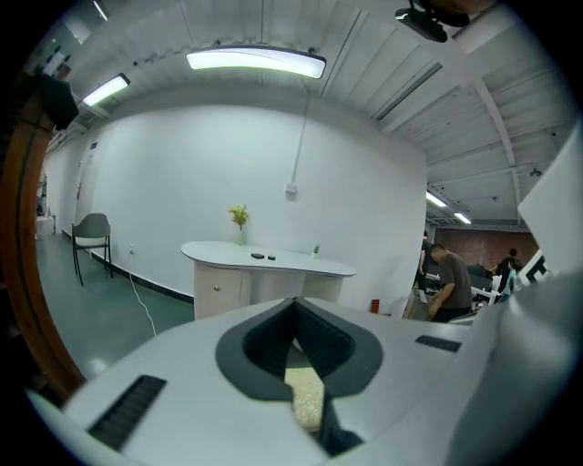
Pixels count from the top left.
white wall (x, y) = column 181, row 164
